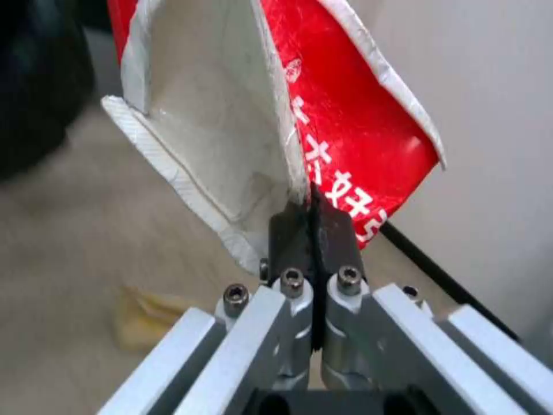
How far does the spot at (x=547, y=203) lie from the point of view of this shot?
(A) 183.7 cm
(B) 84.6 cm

B

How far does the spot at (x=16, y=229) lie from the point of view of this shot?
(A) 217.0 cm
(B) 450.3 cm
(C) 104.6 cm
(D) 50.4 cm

D

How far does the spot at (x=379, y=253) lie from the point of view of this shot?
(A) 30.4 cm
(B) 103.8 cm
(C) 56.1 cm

B

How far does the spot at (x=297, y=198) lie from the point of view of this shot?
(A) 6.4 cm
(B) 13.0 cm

B

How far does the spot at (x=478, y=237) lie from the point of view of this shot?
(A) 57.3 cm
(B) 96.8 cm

B

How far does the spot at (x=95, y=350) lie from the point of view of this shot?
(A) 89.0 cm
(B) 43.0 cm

B

